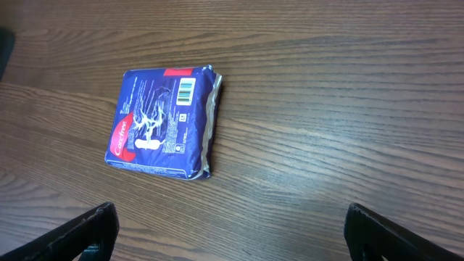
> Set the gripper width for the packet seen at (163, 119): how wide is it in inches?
5.0 inches
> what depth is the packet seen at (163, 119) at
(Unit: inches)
10.4 inches
